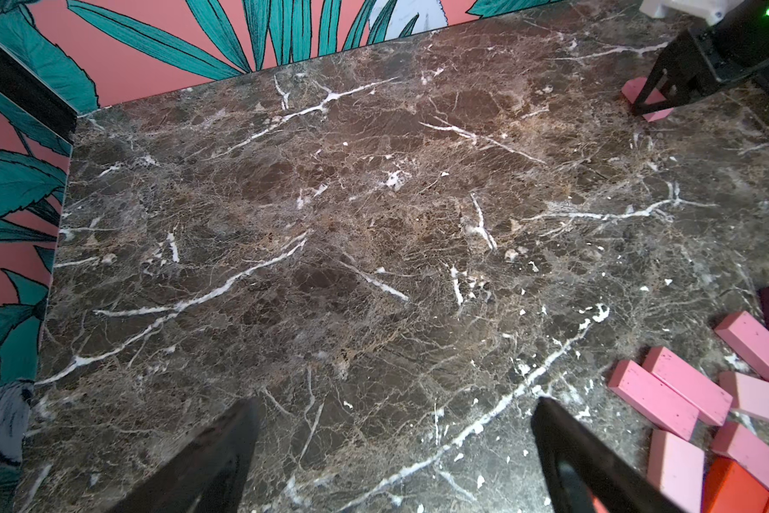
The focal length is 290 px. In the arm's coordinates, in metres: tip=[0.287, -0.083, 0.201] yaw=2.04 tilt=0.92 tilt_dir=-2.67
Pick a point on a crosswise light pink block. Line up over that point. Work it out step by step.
Crosswise light pink block: pixel (676, 458)
Spot straight below the gripper: (395, 405)
Error right in the picture ≈ 0.227 m
Error up in the picture ≈ -0.037 m
Picture right, in the arm's axes = (cos(yaw), sin(yaw)) = (cos(2.04), sin(2.04)) = (-0.452, 0.892)
Picture up, in the arm's axes = (-sin(yaw), cos(yaw)) = (-0.892, -0.452)
Move = error right × picture right + error up × picture up = 0.227 × (-0.452, 0.892) + (-0.037) × (-0.892, -0.452) = (-0.070, 0.219) m
Goal = tip + move = (0.287, -0.083) + (-0.070, 0.219) = (0.217, 0.136) m
Distance to move = √((-0.070)² + 0.219²) = 0.230 m
Lined up before moving (within 0.02 m)? 0.230 ≥ 0.02, so no
